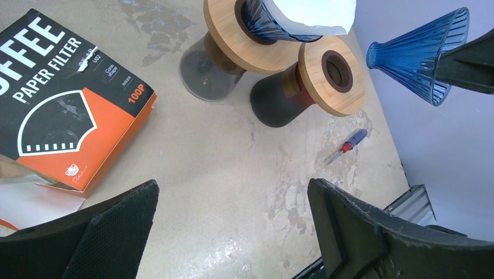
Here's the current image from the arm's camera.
hmm, the red-and-blue screwdriver at 350,143... left of my hand or right? right
Is the orange-black filter box at 76,102 to your left, gripper-wise? yes
Along the approach vector, what's the offset from the TCP to the orange-black filter box at 76,102? approx. 4.1 inches
Tell me if the blue fluted dripper at 405,57 is further right than the fingers. yes
How far is the blue fluted dripper at 405,57 in front of your fingers, counting only the direction they point? approx. 6.8 inches
